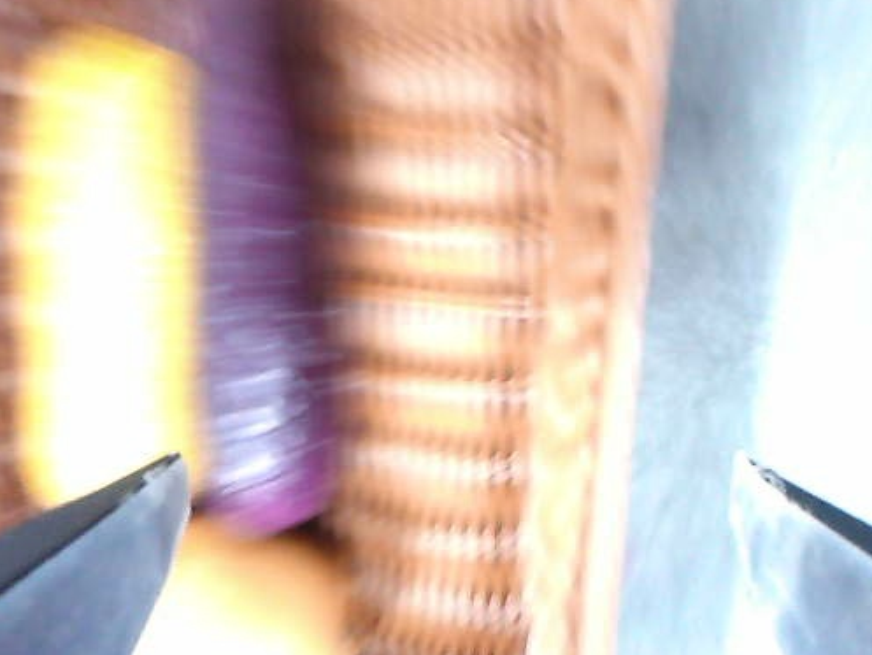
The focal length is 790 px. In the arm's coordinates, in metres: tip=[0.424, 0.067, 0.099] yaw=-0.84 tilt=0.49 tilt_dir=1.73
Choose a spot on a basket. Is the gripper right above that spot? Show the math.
Basket: pixel (464, 343)
Where the gripper would land: (595, 393)
Error right in the picture ≈ -0.036 m
Error up in the picture ≈ 0.011 m
Picture right, in the arm's axes = (cos(yaw), sin(yaw)) = (cos(-0.84), sin(-0.84)) = (0.667, -0.745)
Picture up, in the arm's axes = (-sin(yaw), cos(yaw)) = (0.745, 0.667)
Move = error right × picture right + error up × picture up = -0.036 × (0.667, -0.745) + 0.011 × (0.745, 0.667) = (-0.016, 0.034) m
New position = tip + move = (0.424, 0.067) + (-0.016, 0.034) = (0.408, 0.101) m
Length of the move = √((-0.016)² + 0.034²) = 0.038 m
Lined up (within 0.02 m)? 0.038 ≥ 0.02, so no
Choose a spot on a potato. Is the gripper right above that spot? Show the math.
Potato: pixel (235, 641)
Where the gripper would land: (595, 393)
Error right in the picture ≈ -0.012 m
Error up in the picture ≈ -0.010 m
Picture right, in the arm's axes = (cos(yaw), sin(yaw)) = (cos(-0.84), sin(-0.84)) = (0.667, -0.745)
Picture up, in the arm's axes = (-sin(yaw), cos(yaw)) = (0.745, 0.667)
Move = error right × picture right + error up × picture up = -0.012 × (0.667, -0.745) + (-0.010) × (0.745, 0.667) = (-0.015, 0.002) m
New position = tip + move = (0.424, 0.067) + (-0.015, 0.002) = (0.409, 0.069) m
Length of the move = √((-0.015)² + 0.002²) = 0.015 m
Lined up (within 0.02 m)? 0.015 < 0.02, so yes
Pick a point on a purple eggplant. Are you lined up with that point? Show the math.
Purple eggplant: pixel (262, 255)
Where the gripper would land: (595, 393)
Error right in the picture ≈ -0.072 m
Error up in the picture ≈ 0.034 m
Picture right, in the arm's axes = (cos(yaw), sin(yaw)) = (cos(-0.84), sin(-0.84)) = (0.667, -0.745)
Picture up, in the arm's axes = (-sin(yaw), cos(yaw)) = (0.745, 0.667)
Move = error right × picture right + error up × picture up = -0.072 × (0.667, -0.745) + 0.034 × (0.745, 0.667) = (-0.023, 0.076) m
New position = tip + move = (0.424, 0.067) + (-0.023, 0.076) = (0.401, 0.143) m
Length of the move = √((-0.023)² + 0.076²) = 0.079 m
Lined up (within 0.02 m)? 0.079 ≥ 0.02, so no
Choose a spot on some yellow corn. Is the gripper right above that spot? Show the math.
Yellow corn: pixel (104, 255)
Where the gripper would land: (595, 393)
Error right in the picture ≈ -0.119 m
Error up in the picture ≈ 0.032 m
Picture right, in the arm's axes = (cos(yaw), sin(yaw)) = (cos(-0.84), sin(-0.84)) = (0.667, -0.745)
Picture up, in the arm's axes = (-sin(yaw), cos(yaw)) = (0.745, 0.667)
Move = error right × picture right + error up × picture up = -0.119 × (0.667, -0.745) + 0.032 × (0.745, 0.667) = (-0.056, 0.110) m
New position = tip + move = (0.424, 0.067) + (-0.056, 0.110) = (0.368, 0.177) m
Length of the move = √((-0.056)² + 0.110²) = 0.123 m
Lined up (within 0.02 m)? 0.123 ≥ 0.02, so no
